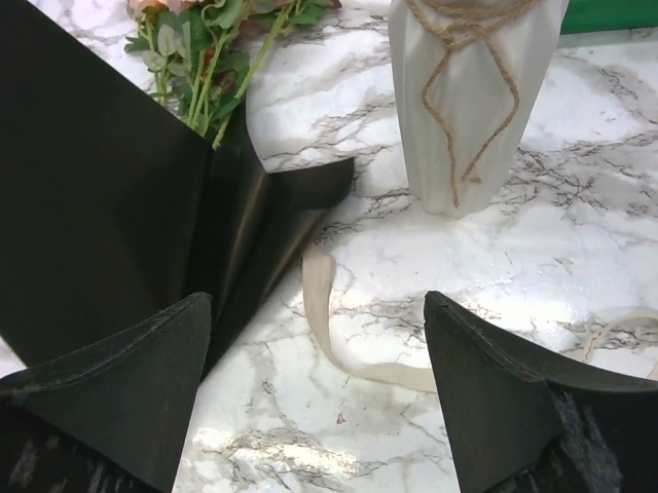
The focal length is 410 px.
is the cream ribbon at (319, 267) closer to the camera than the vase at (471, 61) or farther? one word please farther
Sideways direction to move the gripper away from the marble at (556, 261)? left
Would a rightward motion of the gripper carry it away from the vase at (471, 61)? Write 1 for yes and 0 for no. 0
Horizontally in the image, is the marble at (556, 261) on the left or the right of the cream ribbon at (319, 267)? right
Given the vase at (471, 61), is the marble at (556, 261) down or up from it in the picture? down
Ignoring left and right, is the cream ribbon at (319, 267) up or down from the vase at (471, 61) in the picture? down
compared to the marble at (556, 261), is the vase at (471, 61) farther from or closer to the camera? closer
